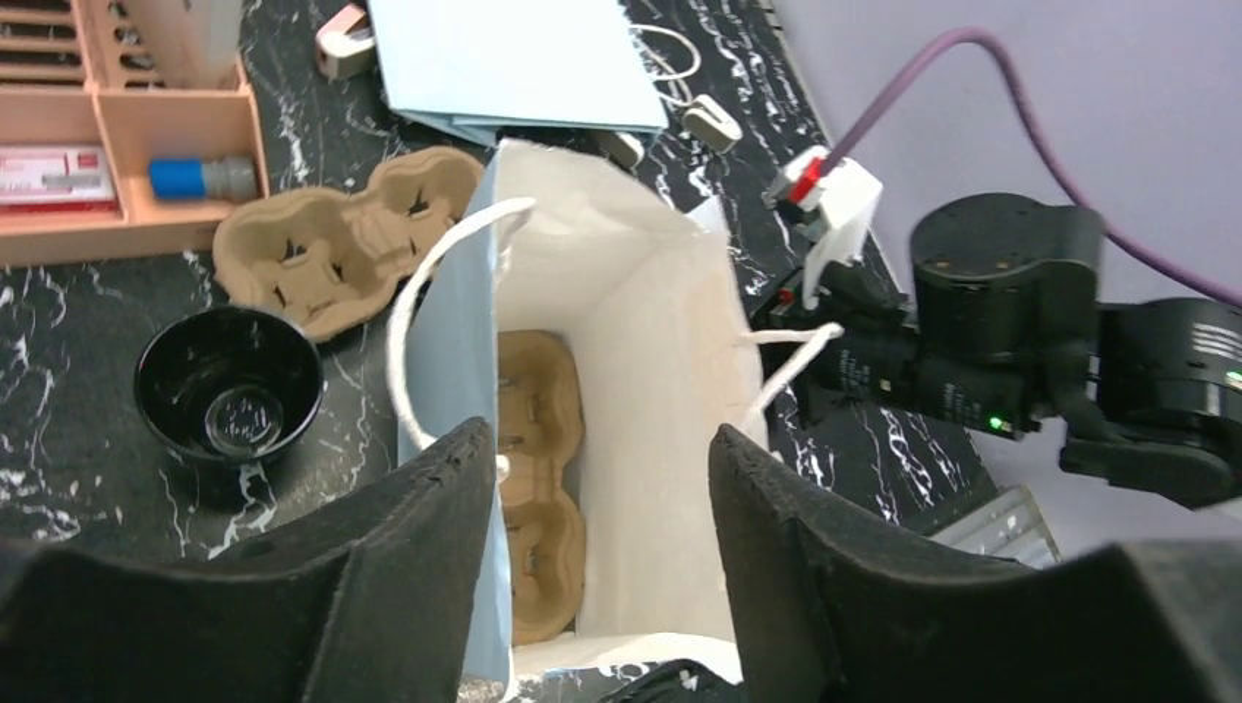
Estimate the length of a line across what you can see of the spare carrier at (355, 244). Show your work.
Real size ≈ 9.6 cm
Endpoints: (339, 191), (378, 314)
Size in the image = √((378 − 339)² + (314 − 191)²) = 129 px
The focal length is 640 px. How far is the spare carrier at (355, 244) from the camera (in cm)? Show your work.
Depth = focal length × real size / size in the image = 640 × 9.6 / 129 = 47.6 cm
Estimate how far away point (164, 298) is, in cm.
42.8
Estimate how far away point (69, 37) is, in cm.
45.2
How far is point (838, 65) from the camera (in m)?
0.842
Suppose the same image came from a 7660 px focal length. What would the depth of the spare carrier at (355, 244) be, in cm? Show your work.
Depth = focal length × real size / size in the image = 7660 × 9.6 / 129 = 570.0 cm
